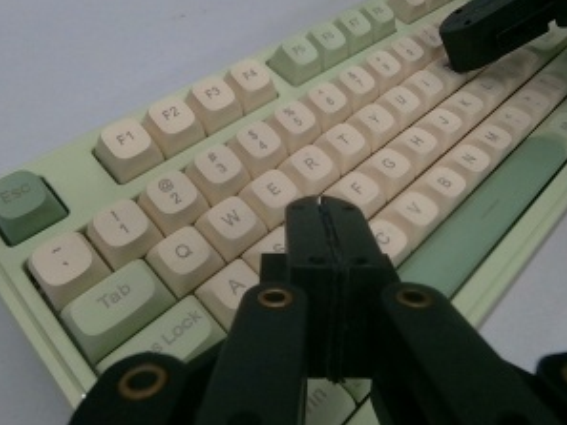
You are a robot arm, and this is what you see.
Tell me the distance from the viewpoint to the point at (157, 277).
around 12 cm

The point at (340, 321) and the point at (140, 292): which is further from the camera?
the point at (140, 292)

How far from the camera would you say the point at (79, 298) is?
around 11 cm

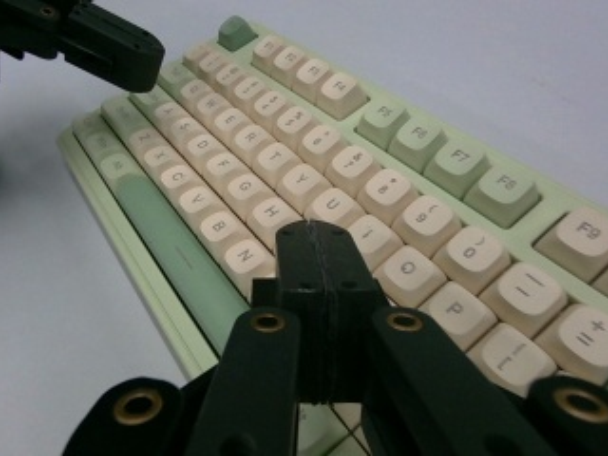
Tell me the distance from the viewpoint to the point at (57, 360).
around 16 cm

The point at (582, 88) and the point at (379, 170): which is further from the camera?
the point at (582, 88)

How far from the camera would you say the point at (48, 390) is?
around 16 cm

